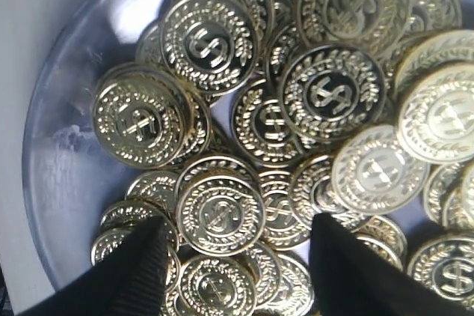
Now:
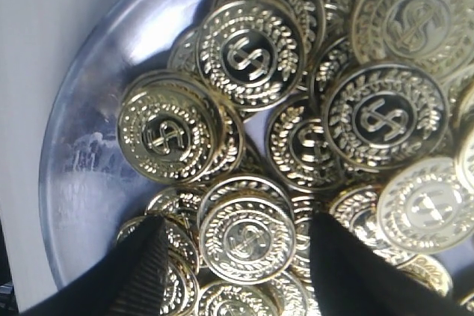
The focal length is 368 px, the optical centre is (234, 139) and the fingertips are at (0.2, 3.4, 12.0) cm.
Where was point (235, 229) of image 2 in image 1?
[209, 205]
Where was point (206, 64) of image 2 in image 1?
[171, 55]
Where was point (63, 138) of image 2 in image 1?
[42, 132]
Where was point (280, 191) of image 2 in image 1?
[247, 168]
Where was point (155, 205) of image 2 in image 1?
[134, 190]
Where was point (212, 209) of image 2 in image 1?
[186, 188]
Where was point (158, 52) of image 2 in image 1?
[125, 46]
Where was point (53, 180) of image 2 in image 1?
[35, 171]
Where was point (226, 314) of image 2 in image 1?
[207, 287]
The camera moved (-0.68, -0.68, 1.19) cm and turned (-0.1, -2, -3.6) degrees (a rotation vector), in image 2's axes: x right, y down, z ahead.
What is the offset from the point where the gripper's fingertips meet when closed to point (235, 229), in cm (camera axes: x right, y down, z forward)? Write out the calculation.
Same point in image 1: (209, 205)
Lens distortion: small
Without the rotation = (209, 205) rotated by (0.1, 2, 3.6) degrees = (218, 203)
Parallax in y = 203 - 229 = -26 px
Pixels from centre = 203 - 139 = 64 px
Depth = (focal length * move down - pixels from centre * move ahead) / parallax = (368 * (-0.68) - 64 * 1.19) / (-26) = (-250.24 - 76.16) / (-26) = -326.4 / (-26) = 12.6 cm
Right of the camera = (x - centre x) * depth / focal length = (235 - 234) * 12.6 / 368 = 0.0 cm
Down from the camera = (y - centre y) * depth / focal length = (229 - 139) * 12.6 / 368 = 3.1 cm
Offset = (right, down, depth) - fingertips = (0.0, 3.1, 12.6) - (0.2, 3.4, 12.0) = (-0.2, -0.3, 0.6) cm
Is that point where the fingertips would close? maybe
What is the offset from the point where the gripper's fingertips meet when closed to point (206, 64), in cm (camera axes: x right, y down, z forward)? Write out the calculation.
Same point in image 1: (171, 55)
Lens distortion: small
Without the rotation = (171, 55) rotated by (0.1, 2, 3.6) degrees = (189, 51)
Parallax in x = 189 - 206 = -17 px
Pixels from centre = 189 - 234 = -45 px
Depth = (focal length * move right - pixels from centre * move ahead) / parallax = (368 * (-0.68) - (-45) * 1.19) / (-17) = (-250.24 - (-53.55)) / (-17) = -196.69 / (-17) = 11.6 cm
Right of the camera = (x - centre x) * depth / focal length = (206 - 234) * 11.6 / 368 = -0.9 cm
Down from the camera = (y - centre y) * depth / focal length = (64 - 139) * 11.6 / 368 = -2.4 cm
Offset = (right, down, depth) - fingertips = (-0.9, -2.4, 11.6) - (0.2, 3.4, 12.0) = (-1.1, -5.8, -0.4) cm
Is that point where the fingertips would close? no
